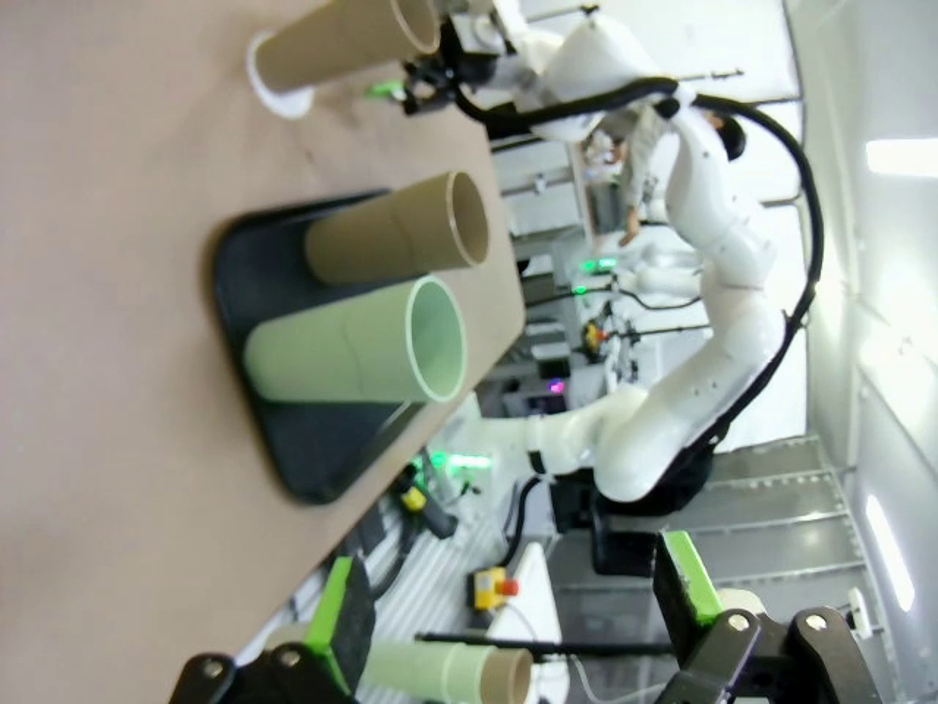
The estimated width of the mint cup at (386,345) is 7.1 cm.
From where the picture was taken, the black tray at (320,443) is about 47.5 cm away.
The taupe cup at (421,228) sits 41.6 cm from the camera.
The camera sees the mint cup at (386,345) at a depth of 33.1 cm.
